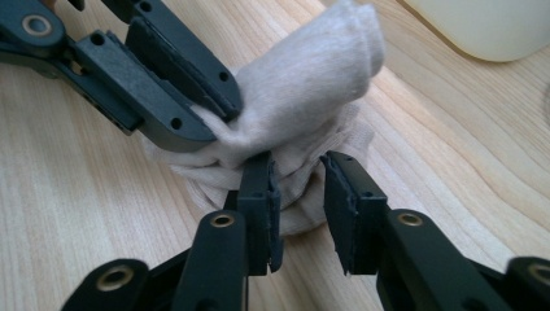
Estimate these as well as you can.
The camera sees the spot at (380, 53) at a depth of 3 in.
The spot at (103, 244) lies at a distance from the spot at (38, 29) of about 3 in.
In this photo, of the spot at (103, 244) and the spot at (210, 30), the more distant one is the spot at (210, 30).
The direct distance between the spot at (210, 30) and the spot at (382, 284) works out to 6 in.
